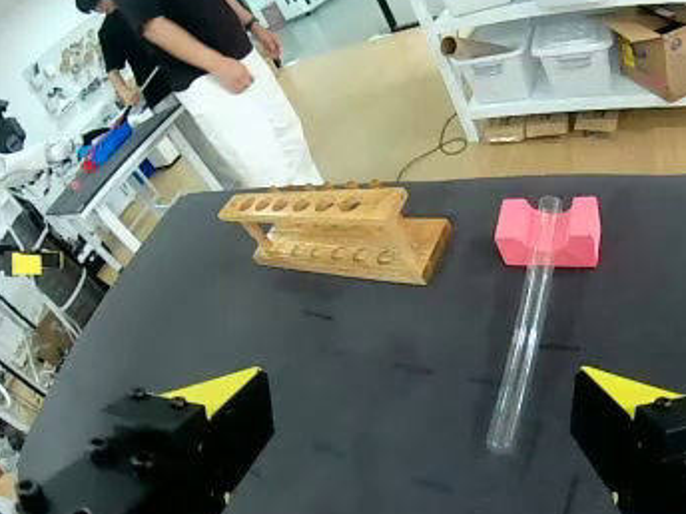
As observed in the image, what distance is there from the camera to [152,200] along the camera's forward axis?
335.6 centimetres

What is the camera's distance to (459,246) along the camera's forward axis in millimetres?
375

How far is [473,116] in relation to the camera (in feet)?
5.405

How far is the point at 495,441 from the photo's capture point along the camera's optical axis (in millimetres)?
242

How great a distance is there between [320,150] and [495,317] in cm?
226.5

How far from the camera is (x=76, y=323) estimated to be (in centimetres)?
203.0

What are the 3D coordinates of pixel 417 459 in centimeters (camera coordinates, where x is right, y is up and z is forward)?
(4.6, -14.3, 26.9)

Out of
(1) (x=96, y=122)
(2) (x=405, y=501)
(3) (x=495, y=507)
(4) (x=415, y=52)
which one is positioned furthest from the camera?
(1) (x=96, y=122)

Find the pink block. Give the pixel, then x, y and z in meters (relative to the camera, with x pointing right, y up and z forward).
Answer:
(581, 234), at (0.169, 0.015, 0.266)

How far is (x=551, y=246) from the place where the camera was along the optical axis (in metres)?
0.293

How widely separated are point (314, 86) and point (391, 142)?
1.536 metres

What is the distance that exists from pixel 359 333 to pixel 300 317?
7.8cm

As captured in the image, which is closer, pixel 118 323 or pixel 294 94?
pixel 118 323

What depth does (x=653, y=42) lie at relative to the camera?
0.958 metres

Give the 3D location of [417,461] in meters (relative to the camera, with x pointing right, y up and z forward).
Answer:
(0.046, -0.144, 0.267)

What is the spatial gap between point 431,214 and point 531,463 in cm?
26.5

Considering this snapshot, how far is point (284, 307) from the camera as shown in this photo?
1.449 feet

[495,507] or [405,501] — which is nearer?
[495,507]

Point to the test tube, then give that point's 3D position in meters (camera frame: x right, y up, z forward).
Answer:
[523,323], at (0.126, -0.049, 0.277)
